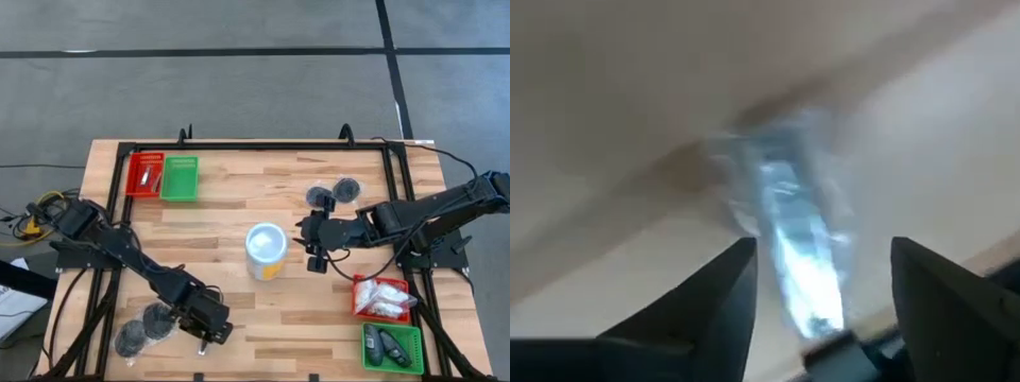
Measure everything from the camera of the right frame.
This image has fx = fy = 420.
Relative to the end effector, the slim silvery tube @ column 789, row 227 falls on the left.
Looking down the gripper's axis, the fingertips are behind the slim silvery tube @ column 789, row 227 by 11 millimeters.
